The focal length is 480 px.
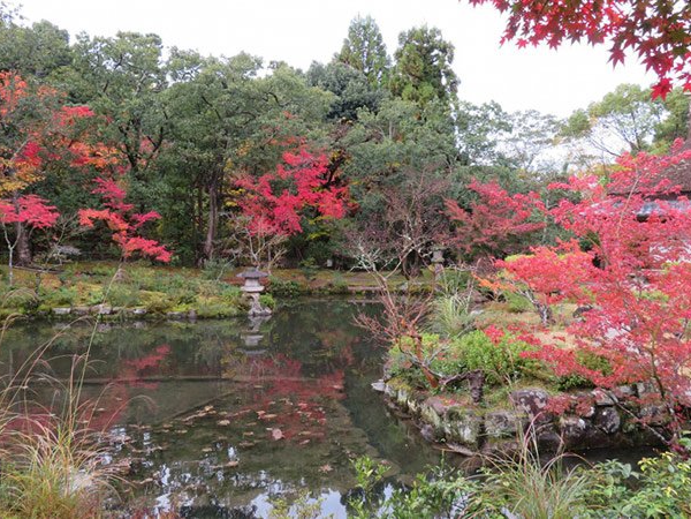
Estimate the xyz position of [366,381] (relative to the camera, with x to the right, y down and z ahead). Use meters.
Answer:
(0.30, 1.73, 6.87)

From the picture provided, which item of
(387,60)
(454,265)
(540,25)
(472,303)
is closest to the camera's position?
(540,25)

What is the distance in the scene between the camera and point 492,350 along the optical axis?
5231 millimetres

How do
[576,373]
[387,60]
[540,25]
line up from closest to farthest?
[540,25], [576,373], [387,60]

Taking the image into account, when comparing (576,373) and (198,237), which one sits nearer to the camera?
(576,373)

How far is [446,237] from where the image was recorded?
51.6 feet

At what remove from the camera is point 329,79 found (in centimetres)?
2107

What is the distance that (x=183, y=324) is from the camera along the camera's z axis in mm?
10737

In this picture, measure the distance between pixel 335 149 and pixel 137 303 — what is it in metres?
9.34

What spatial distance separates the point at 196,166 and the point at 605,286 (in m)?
14.5

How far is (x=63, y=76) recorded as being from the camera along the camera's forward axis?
50.0 feet

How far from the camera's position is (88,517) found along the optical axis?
7.90 feet

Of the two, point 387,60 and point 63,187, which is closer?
point 63,187

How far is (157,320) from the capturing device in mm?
11035

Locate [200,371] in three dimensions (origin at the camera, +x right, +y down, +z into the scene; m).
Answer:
(-2.15, 1.67, 7.11)

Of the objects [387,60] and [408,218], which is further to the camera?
[387,60]

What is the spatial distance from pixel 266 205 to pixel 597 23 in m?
13.5

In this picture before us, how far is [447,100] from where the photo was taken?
20446mm

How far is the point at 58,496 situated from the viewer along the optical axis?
2.32 meters

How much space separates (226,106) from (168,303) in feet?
21.3

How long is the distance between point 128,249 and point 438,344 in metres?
11.4

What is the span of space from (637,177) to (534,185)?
12.8 m

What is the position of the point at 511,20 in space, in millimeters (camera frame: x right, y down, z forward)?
(1029, -1479, 2995)
